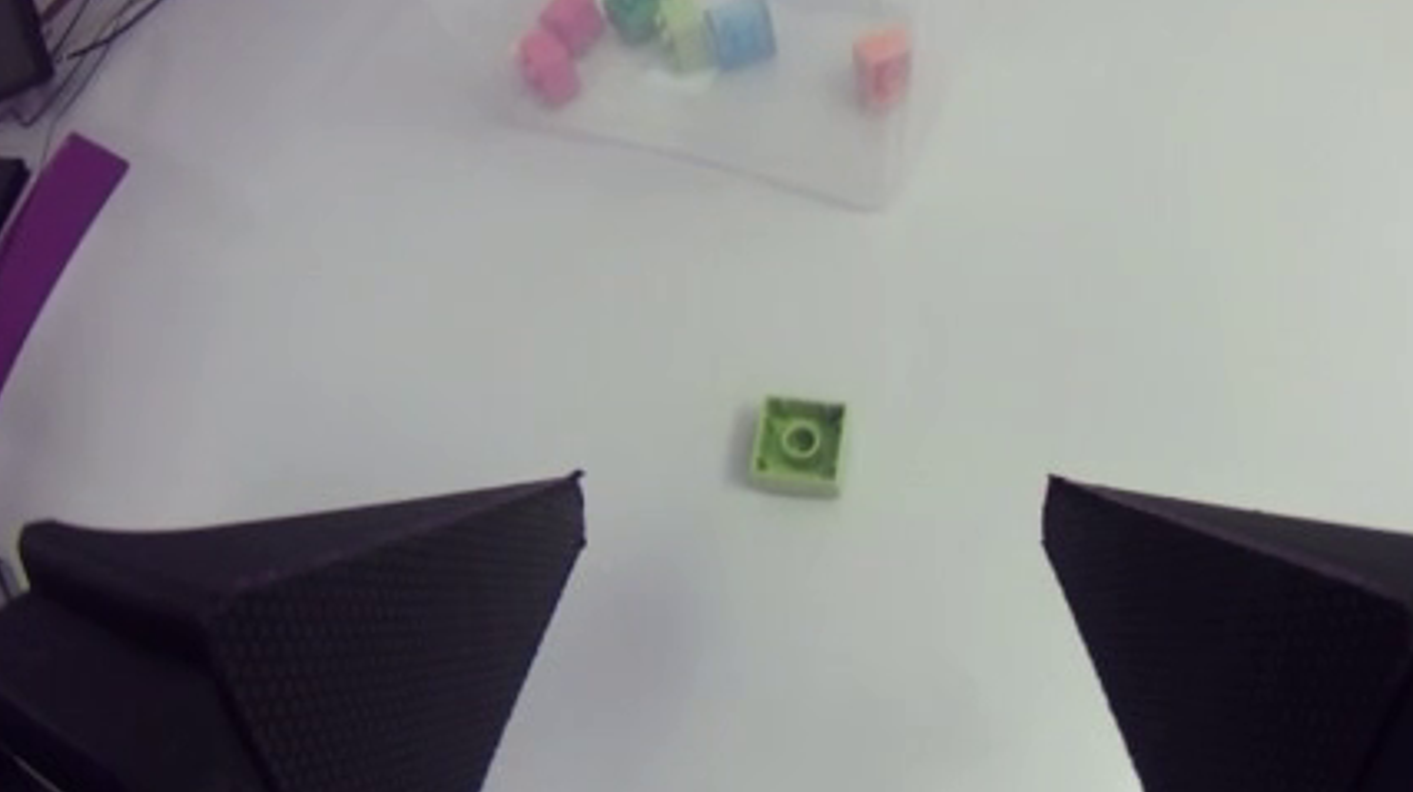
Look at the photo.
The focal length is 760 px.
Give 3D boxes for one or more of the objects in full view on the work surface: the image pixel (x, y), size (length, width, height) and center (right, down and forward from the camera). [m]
- green square block: [797, 445]; [0.035, 0.031, 0.021]; [0.034, 0.020, 0.280] m

